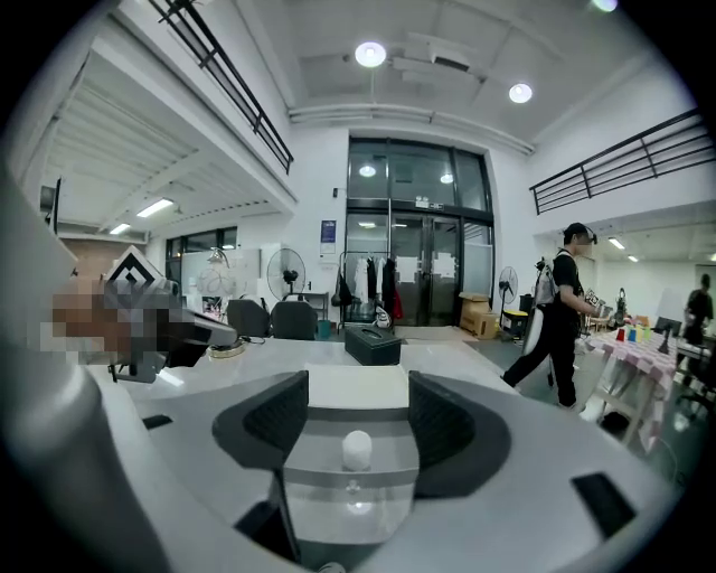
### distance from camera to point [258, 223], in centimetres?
311.8 centimetres

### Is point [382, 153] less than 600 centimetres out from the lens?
yep

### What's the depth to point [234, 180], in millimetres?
2101 millimetres

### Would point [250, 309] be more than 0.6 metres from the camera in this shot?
yep

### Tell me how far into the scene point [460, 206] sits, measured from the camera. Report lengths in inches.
127.5 inches

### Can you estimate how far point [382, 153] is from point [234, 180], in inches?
124.0 inches

